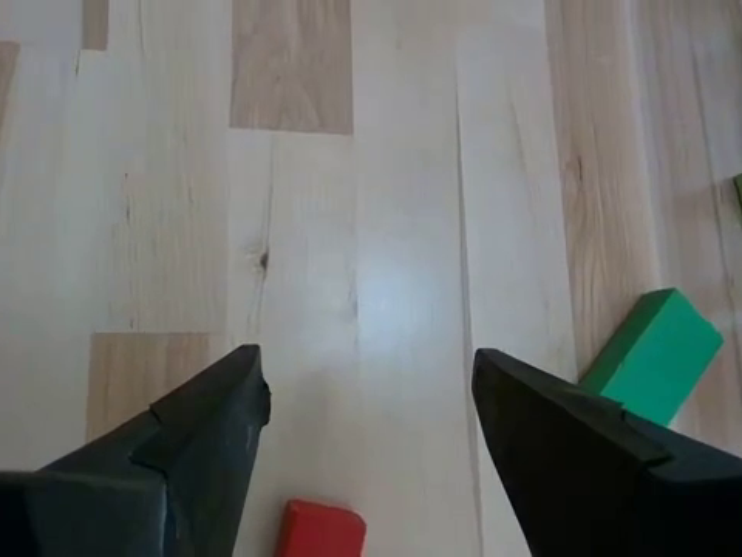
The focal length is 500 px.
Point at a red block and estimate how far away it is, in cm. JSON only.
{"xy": [322, 531], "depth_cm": 15.2}
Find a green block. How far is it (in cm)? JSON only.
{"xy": [653, 356], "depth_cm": 18.4}
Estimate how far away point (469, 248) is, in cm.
19.2
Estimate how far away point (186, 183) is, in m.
0.175
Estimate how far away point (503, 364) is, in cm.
9.5
